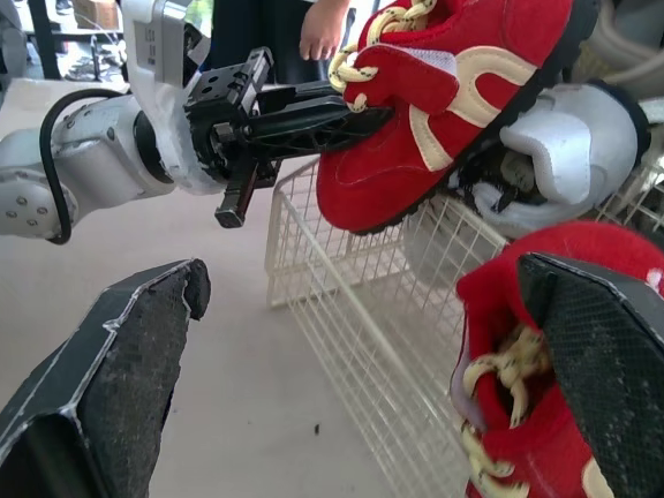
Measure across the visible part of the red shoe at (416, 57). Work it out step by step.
True size ≈ 7.4 cm
Opposite edges: (374, 16), (496, 134)
Size in the image = √((496 - 374)² + (134 - 16)²) = 170 px
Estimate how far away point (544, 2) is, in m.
0.17
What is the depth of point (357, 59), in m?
0.19
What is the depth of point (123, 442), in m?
0.07
